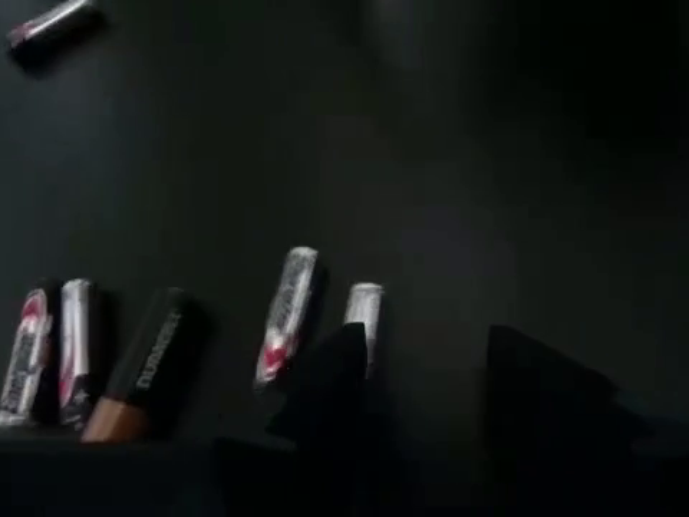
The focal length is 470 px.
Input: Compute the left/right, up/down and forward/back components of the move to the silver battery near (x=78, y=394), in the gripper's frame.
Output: 0.09 m to the left, 0.02 m down and 0.01 m forward
